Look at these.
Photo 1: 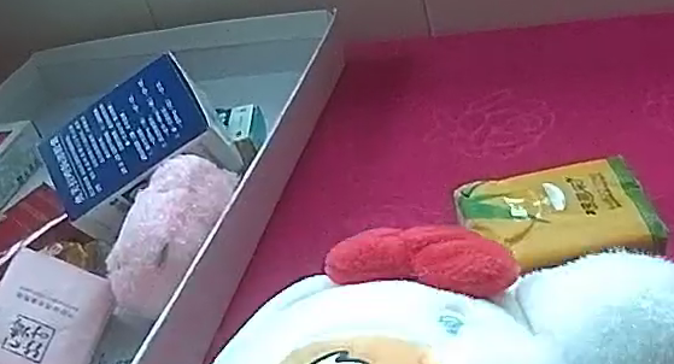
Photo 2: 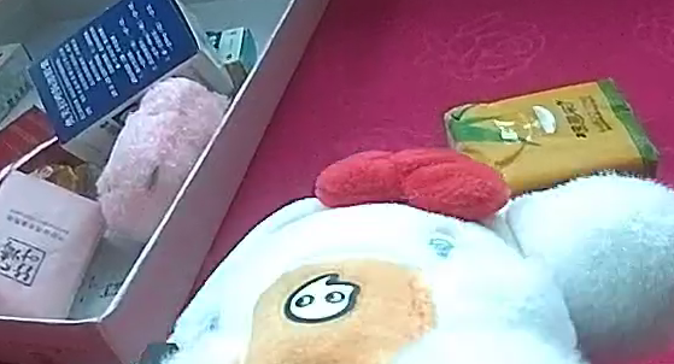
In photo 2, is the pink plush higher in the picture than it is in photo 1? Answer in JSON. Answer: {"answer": "yes"}
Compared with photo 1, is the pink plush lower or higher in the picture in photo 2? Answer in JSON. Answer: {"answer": "higher"}
